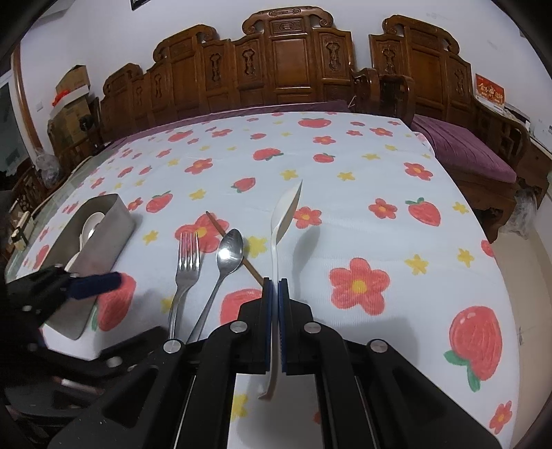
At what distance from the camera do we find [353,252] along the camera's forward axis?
19.6cm

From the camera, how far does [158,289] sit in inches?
7.55

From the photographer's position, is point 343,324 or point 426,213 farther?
point 426,213

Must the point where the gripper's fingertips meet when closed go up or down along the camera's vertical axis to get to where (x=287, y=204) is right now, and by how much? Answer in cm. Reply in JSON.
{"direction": "up", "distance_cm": 5.6}

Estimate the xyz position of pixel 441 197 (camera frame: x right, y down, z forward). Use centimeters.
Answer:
(24.0, -5.1, 23.5)

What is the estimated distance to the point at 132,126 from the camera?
4.265 ft

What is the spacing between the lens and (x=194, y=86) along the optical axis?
3.526 feet

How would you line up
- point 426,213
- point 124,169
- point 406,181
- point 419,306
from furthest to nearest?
point 124,169
point 406,181
point 426,213
point 419,306

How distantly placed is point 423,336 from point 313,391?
99 mm

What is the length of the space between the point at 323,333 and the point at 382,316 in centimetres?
10.5

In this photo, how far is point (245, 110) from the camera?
1034 mm

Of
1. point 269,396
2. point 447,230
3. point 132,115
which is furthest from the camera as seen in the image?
point 132,115

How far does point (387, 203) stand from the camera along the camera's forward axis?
23.6cm

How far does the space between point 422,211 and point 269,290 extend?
0.750 ft

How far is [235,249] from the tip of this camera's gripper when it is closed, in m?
0.082

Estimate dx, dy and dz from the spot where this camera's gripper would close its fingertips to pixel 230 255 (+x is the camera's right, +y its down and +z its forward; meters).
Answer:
(-0.043, -0.016, 0.067)

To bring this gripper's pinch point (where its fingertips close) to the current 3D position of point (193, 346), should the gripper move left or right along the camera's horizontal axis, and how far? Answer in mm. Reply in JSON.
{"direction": "left", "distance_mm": 33}

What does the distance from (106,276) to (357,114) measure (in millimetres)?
636

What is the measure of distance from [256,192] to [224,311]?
0.166 m

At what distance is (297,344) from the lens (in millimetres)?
74

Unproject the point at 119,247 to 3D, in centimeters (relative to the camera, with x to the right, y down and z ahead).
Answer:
(-21.2, 2.0, 23.4)

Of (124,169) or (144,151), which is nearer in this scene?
(124,169)

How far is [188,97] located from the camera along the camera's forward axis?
3.684ft

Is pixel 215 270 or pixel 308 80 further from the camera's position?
pixel 308 80

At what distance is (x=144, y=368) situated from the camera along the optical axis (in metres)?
0.051

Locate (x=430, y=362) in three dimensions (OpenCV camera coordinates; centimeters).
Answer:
(12.4, 10.2, 11.1)
